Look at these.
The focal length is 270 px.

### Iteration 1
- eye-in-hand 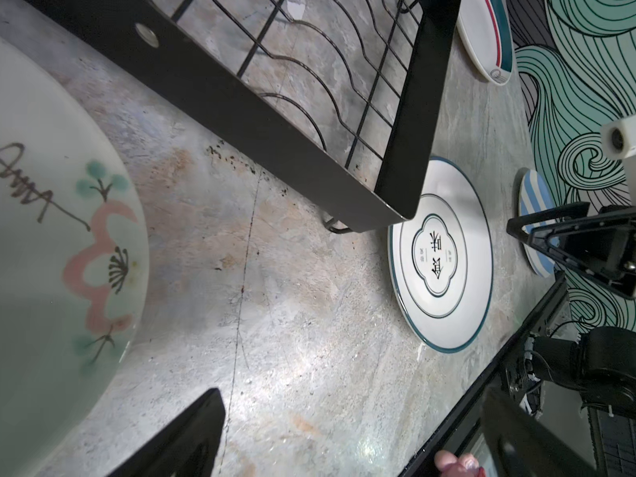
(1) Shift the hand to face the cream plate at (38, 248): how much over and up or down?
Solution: Move 14 cm left and 3 cm up to align with the cream plate at (38, 248).
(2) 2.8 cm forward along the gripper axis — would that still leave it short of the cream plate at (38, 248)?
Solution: Yes.

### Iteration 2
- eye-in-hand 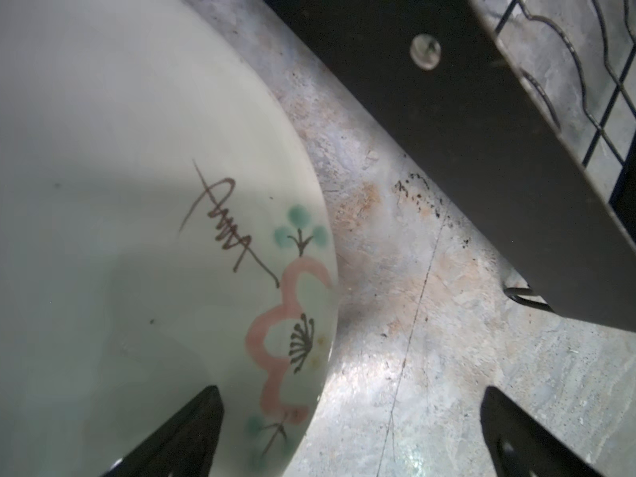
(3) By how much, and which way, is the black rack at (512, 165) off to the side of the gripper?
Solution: About 5 cm right.

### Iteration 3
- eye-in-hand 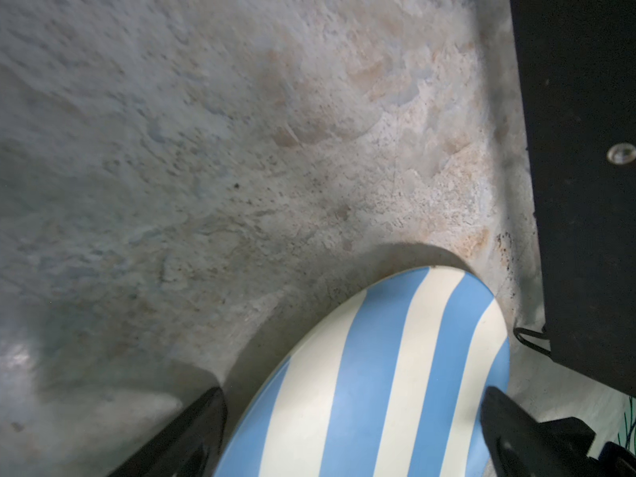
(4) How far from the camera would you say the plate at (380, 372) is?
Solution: The plate at (380, 372) sits about 13 cm away.
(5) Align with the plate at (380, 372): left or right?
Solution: Confirmed: right.
